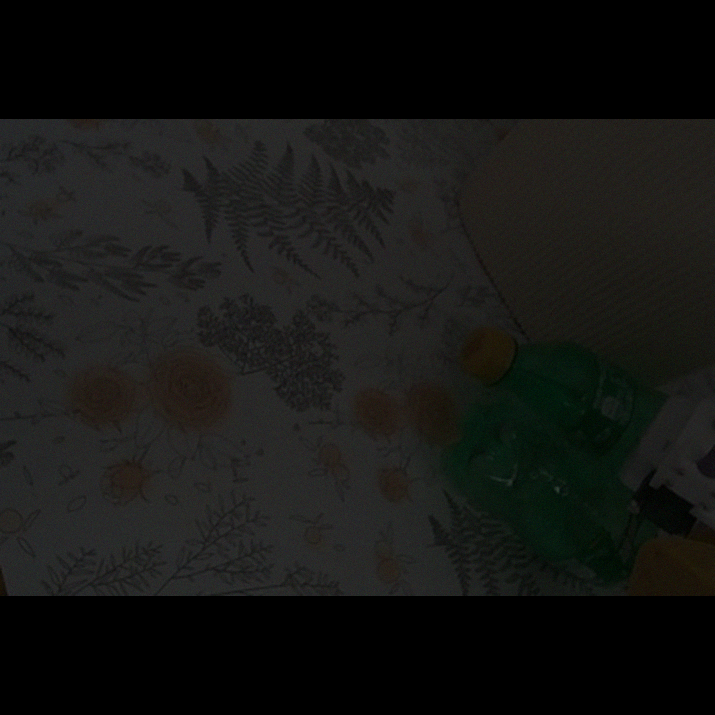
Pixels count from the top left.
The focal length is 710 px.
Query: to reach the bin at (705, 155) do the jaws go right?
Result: Yes
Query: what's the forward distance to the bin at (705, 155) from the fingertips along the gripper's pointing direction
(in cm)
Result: 29.2 centimetres
